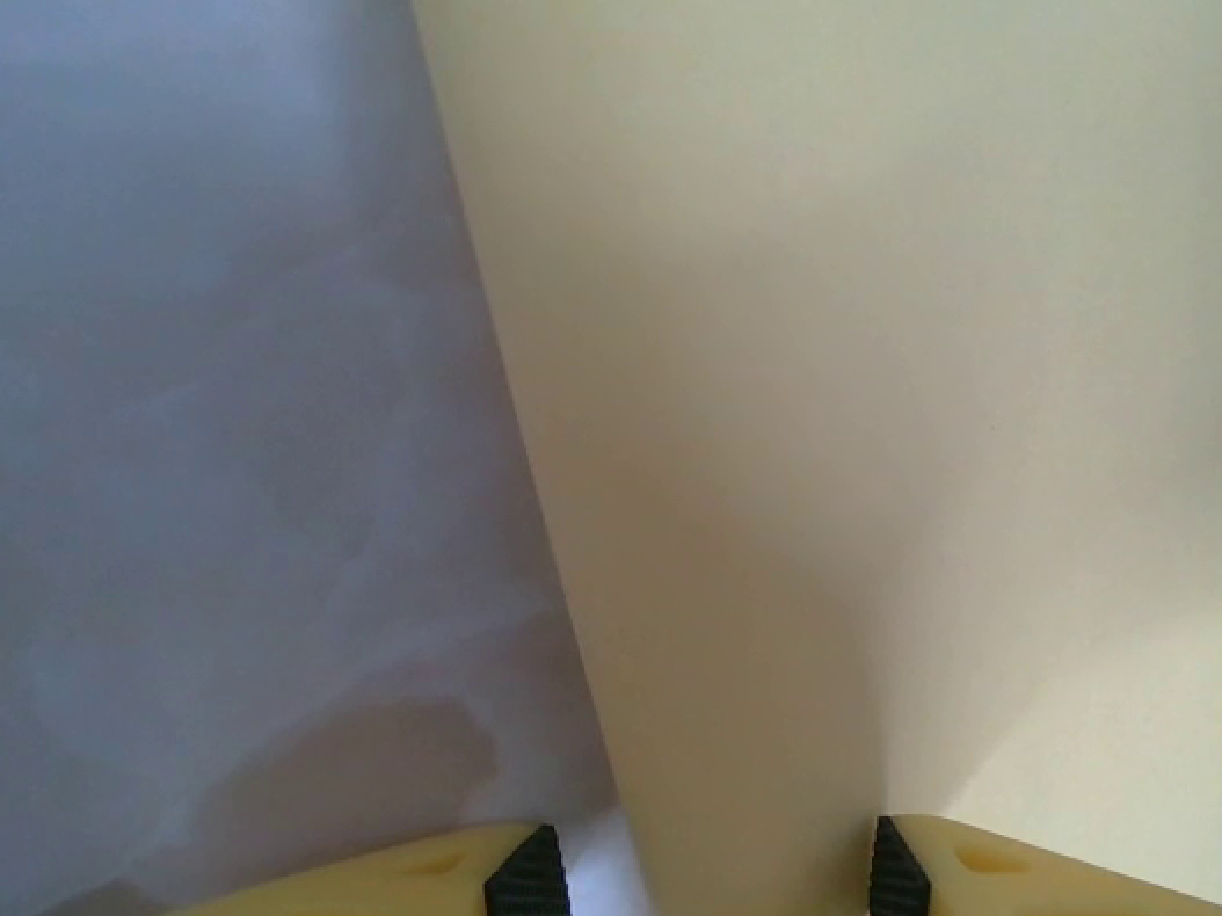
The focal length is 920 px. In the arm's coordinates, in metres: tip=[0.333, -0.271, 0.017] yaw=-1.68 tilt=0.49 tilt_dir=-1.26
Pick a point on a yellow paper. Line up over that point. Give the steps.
Yellow paper: pixel (861, 249)
Going straight down, the gripper lands at: (687, 831)
Gap right in the image ≈ 0.017 m
Gap up in the image ≈ 0.060 m
Image right, in the arm's axes = (cos(yaw), sin(yaw)) = (cos(-1.68), sin(-1.68)) = (-0.109, -0.994)
Image up, in the arm's axes = (-sin(yaw), cos(yaw)) = (0.994, -0.109)
Move = gap right × image right + gap up × image up = 0.017 × (-0.109, -0.994) + 0.060 × (0.994, -0.109) = (0.058, -0.023) m
Target = tip + move = (0.333, -0.271) + (0.058, -0.023) = (0.391, -0.294) m
Distance to move = √(0.058² + (-0.023)²) = 0.062 m
Lined up before the move (within 0.02 m)? 0.062 ≥ 0.02, so no
